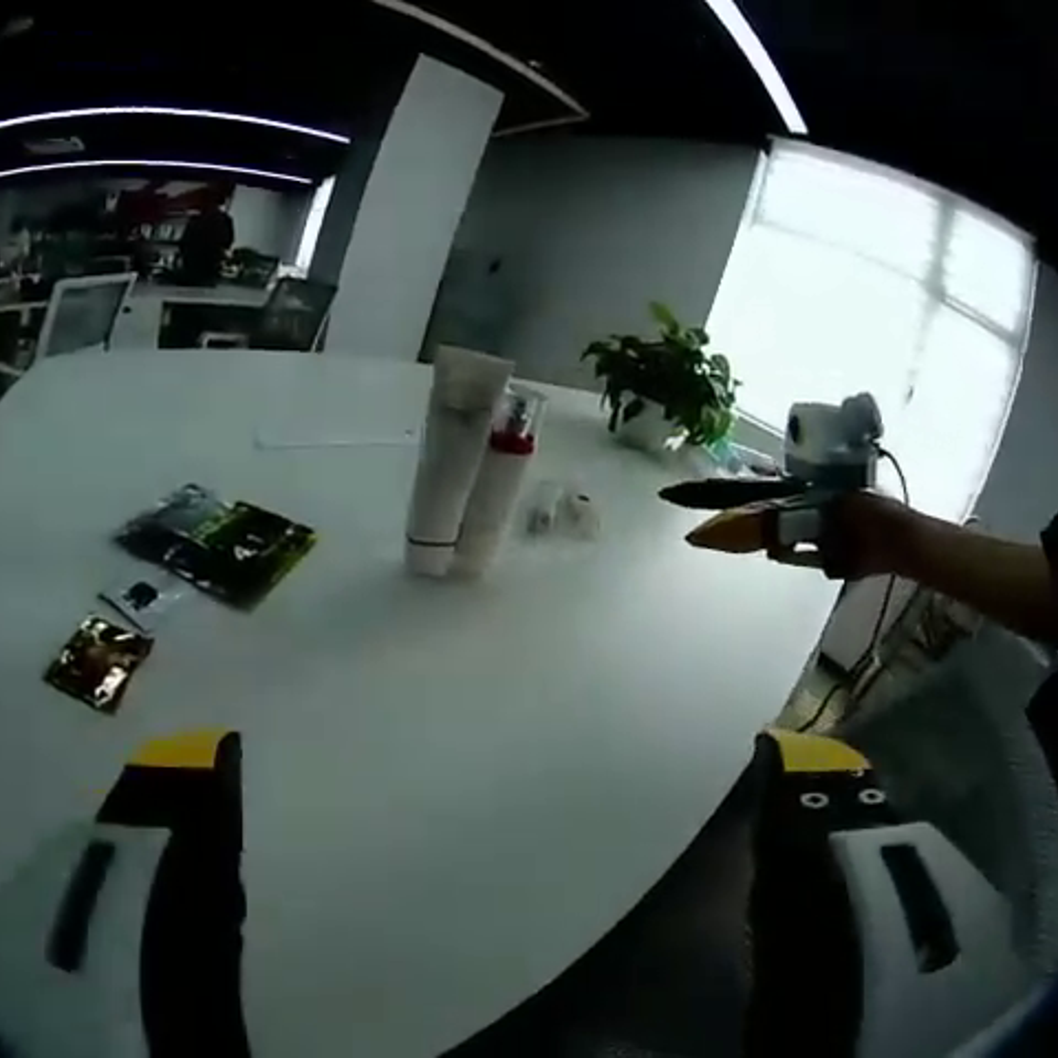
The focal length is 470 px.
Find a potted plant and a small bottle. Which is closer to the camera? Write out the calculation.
Potted plant: at (673, 386), depth ≈ 101.3 cm
Small bottle: at (490, 505), depth ≈ 37.5 cm
Compare the depths: 37.5 < 101.3
Closer to the camera: small bottle
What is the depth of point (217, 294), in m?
2.002
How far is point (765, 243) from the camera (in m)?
1.968
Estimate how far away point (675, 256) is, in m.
2.322
